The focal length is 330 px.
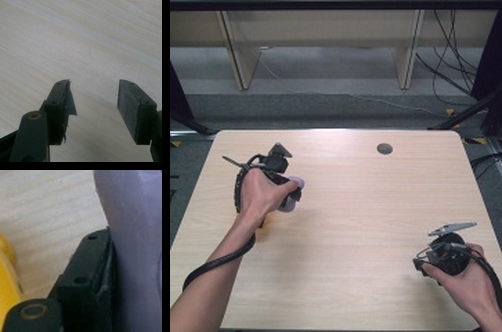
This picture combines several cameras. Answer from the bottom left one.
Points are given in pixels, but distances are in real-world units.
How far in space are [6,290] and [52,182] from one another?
0.223 ft

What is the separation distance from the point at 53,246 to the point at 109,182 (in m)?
0.119

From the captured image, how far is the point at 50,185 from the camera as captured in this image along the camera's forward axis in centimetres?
20.1

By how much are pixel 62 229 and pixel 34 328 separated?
0.440 feet

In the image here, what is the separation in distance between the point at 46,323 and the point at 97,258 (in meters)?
0.023

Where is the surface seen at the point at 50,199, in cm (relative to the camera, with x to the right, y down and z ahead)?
(-1.7, -3.0, 20.1)

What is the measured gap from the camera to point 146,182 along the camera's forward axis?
0.077 meters

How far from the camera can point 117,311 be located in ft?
0.287

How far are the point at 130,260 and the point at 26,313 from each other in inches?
1.08

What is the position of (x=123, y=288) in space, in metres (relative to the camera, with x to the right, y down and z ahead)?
(0.011, 0.010, 0.086)

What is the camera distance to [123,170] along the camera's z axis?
0.259 ft

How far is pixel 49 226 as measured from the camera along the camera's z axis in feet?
0.656

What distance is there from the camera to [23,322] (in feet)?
0.229

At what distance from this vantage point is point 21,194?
20.2cm

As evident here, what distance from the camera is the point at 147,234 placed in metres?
0.079

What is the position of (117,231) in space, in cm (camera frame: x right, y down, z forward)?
(1.0, -0.5, 8.5)

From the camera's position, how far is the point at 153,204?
0.077m
